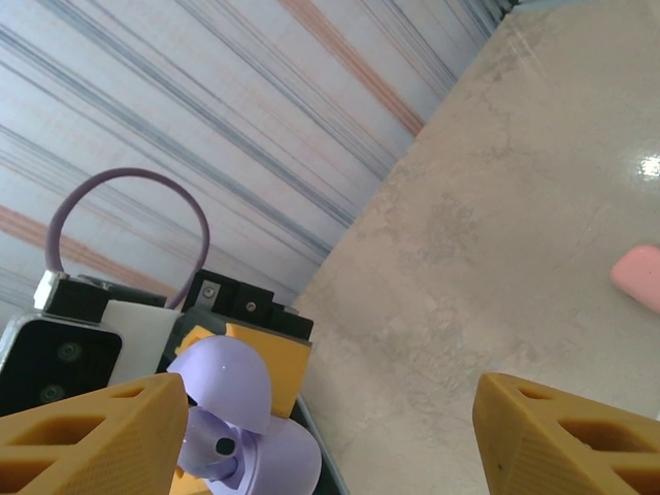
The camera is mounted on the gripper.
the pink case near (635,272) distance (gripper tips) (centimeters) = 35.9
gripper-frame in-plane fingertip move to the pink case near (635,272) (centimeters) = 25.8 right, 10.2 down
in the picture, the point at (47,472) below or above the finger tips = below
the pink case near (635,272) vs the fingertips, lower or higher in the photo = higher
